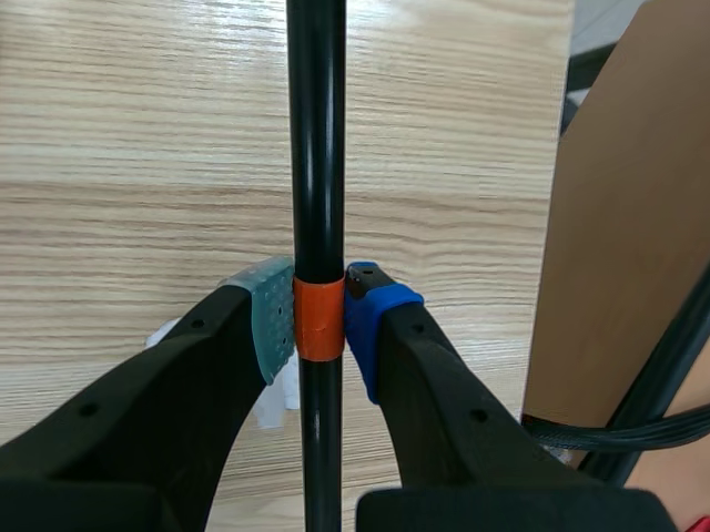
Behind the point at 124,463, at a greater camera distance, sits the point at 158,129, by 0.122 m.
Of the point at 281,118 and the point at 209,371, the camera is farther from the point at 281,118.
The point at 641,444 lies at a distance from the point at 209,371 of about 0.322 m.
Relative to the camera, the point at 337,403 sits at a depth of 0.123 m.
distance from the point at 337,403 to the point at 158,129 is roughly 0.139 m
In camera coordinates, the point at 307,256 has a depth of 0.107 m.
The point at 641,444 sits 0.293 m from the camera.
